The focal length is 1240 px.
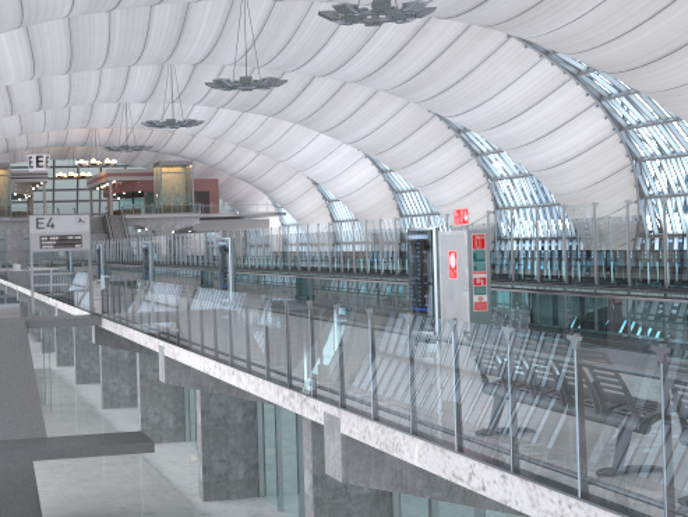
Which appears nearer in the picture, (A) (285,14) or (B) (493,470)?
(B) (493,470)

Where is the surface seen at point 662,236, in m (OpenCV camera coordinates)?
(4.58, -0.32, 18.34)

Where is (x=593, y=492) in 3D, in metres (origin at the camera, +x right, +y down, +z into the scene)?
(1.57, 1.47, 7.99)

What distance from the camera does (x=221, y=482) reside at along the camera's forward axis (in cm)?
3283

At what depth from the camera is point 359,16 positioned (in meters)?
41.6

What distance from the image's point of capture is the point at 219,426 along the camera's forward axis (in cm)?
3281

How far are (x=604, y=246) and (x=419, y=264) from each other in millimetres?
2911

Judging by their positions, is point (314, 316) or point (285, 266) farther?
point (285, 266)

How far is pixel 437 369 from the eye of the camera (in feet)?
33.8

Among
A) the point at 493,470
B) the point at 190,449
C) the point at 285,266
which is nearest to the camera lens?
the point at 493,470

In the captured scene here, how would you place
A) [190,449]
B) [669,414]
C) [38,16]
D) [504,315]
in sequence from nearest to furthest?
[669,414] → [504,315] → [190,449] → [38,16]

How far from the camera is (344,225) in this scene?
31.8 meters

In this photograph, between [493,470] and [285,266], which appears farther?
[285,266]

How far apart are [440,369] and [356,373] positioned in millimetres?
2098

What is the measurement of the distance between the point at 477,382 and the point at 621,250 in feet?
34.0

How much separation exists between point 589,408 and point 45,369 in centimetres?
4470

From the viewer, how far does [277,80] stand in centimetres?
5819

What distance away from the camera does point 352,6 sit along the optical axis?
40.8 meters

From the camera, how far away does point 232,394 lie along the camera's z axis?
2271 cm

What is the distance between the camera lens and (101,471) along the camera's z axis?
3671 cm

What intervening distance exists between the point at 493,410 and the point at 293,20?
185 ft

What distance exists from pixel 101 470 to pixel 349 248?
1139cm

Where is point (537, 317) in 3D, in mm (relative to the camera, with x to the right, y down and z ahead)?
(2873, 882, 18761)
